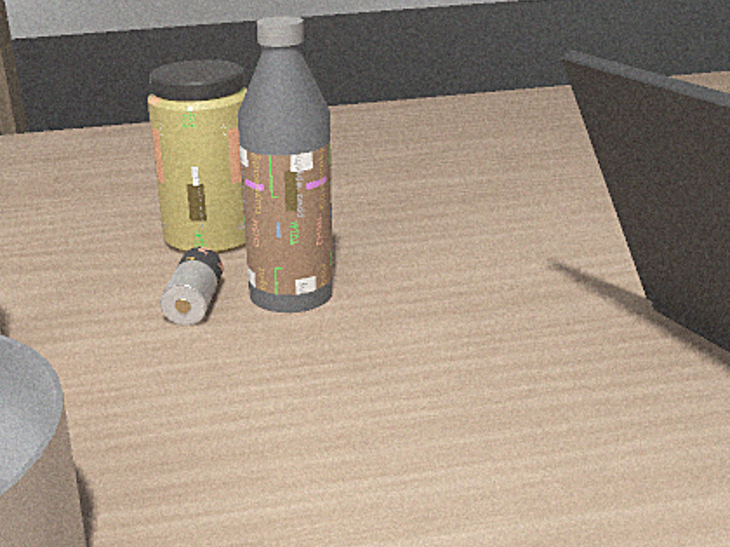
Q: Give the depth of the jar seen at (199, 153) relative to the camera.
A: 66.7 centimeters
Q: Say the depth of pixel (258, 186).
A: 58.9 centimeters
Q: Report the point-to-point distance between the jar seen at (199, 153) and the battery seen at (192, 285).
A: 12.2 centimeters
Q: What's the z-distance of the battery seen at (192, 285) from the camera?
A: 59.9 centimeters
Q: Camera distance of pixel (301, 292)?
A: 62.3 centimeters
Q: If I drew a straight line from pixel (484, 448) to pixel (292, 193), how long would it be?
A: 21.0 centimeters
Q: Could you tell me how far apart pixel (567, 415) and pixel (89, 514) really are?
A: 27.5 centimeters
Q: Pixel (301, 292) to pixel (258, 186), how far?
A: 8.4 centimeters
